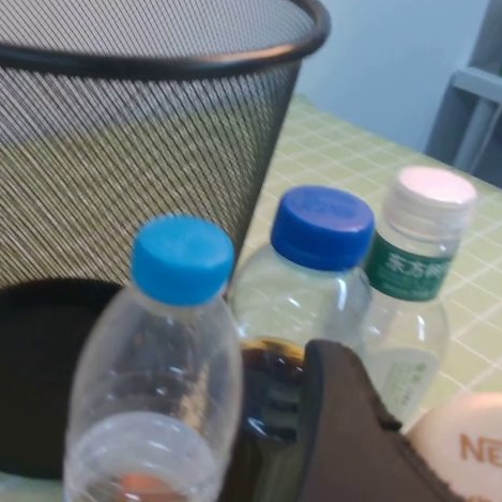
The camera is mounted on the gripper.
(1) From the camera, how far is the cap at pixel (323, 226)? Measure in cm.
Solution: roughly 25.2 centimetres
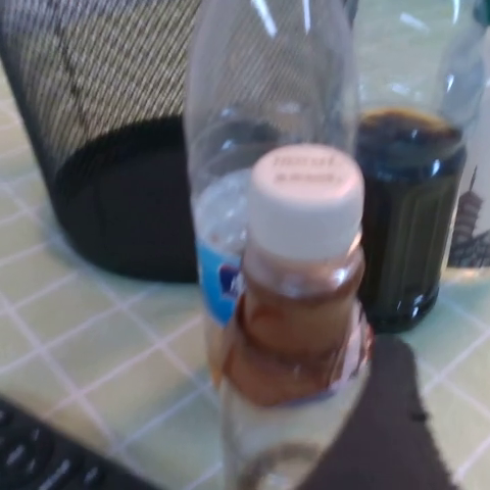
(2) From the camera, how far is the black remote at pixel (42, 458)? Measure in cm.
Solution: roughly 27.0 centimetres
